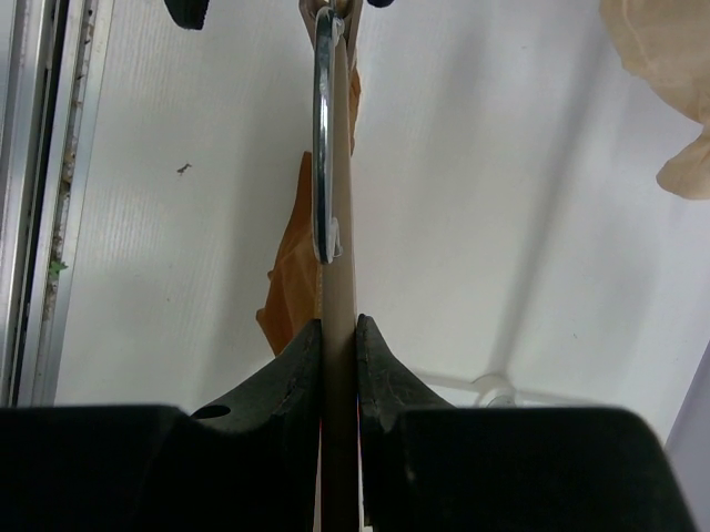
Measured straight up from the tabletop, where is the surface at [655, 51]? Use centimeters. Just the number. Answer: 17.7
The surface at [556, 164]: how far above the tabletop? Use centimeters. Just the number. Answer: 0.0
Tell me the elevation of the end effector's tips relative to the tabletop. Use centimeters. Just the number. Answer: 25.9
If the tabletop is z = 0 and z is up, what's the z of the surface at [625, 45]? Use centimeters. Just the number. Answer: 16.6
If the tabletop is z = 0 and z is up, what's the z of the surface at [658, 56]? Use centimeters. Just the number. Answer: 17.7
